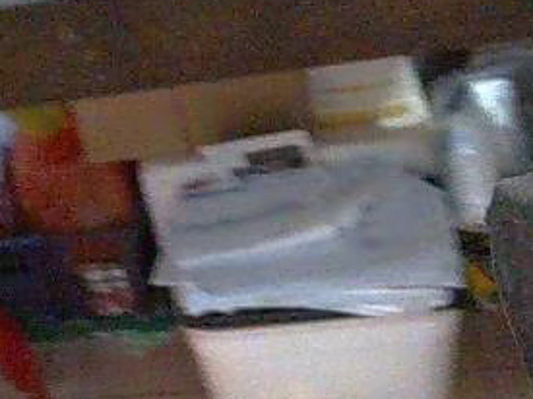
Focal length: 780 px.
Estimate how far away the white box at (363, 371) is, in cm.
94.4
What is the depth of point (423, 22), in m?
0.455
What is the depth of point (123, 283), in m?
1.204
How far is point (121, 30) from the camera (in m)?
0.462
